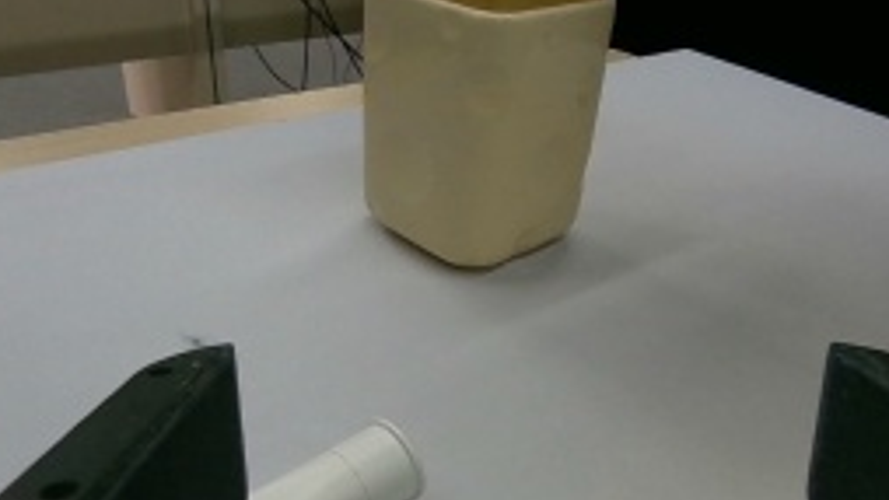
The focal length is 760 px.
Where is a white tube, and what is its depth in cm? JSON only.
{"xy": [358, 480], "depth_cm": 20.8}
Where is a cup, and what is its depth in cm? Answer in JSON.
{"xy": [488, 33], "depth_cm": 27.1}
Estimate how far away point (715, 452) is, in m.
0.259
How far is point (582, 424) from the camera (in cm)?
26.6
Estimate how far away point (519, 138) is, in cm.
29.9
